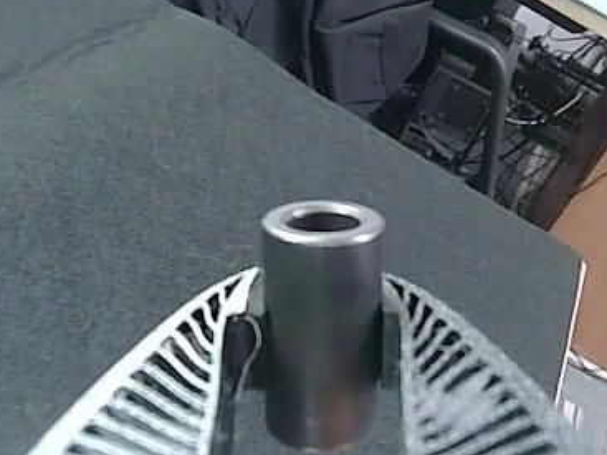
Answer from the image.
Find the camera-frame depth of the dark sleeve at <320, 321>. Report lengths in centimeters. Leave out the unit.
11.8
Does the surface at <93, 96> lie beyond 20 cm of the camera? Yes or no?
yes
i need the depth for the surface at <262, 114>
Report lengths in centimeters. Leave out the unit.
42.9
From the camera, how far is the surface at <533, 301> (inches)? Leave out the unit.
15.4
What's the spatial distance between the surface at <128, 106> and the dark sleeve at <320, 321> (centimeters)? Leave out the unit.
30.0
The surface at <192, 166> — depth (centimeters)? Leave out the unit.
37.4
